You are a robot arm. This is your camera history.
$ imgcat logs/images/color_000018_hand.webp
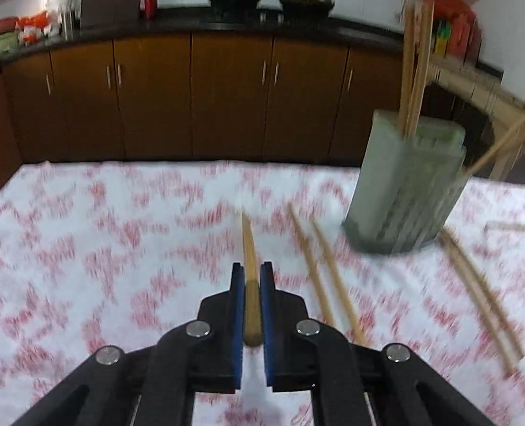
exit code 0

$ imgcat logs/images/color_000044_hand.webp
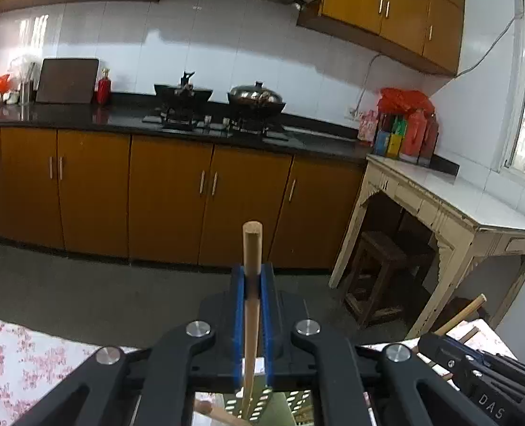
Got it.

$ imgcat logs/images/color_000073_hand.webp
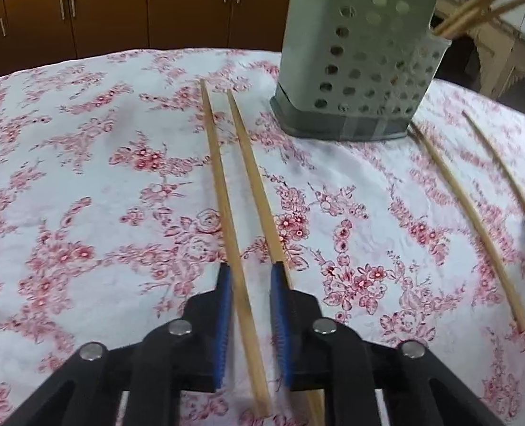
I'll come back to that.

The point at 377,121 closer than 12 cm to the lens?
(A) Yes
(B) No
(B)
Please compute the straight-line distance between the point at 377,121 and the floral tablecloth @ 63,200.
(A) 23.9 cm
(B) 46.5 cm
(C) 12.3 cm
(A)
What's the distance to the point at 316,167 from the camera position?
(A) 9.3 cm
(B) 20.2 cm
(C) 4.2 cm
(B)
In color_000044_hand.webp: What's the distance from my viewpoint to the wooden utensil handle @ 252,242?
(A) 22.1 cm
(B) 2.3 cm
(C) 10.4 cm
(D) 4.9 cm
(C)
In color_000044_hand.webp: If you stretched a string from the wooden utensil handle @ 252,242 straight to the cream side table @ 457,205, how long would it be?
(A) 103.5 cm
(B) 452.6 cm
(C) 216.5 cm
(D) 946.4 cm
(A)
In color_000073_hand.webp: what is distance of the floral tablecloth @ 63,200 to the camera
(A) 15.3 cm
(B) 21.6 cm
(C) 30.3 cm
(A)
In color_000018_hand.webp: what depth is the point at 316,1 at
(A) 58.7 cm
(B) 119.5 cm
(B)
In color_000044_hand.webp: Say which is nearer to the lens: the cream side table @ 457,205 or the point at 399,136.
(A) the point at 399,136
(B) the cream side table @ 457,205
(B)
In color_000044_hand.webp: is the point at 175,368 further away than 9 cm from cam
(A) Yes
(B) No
(B)
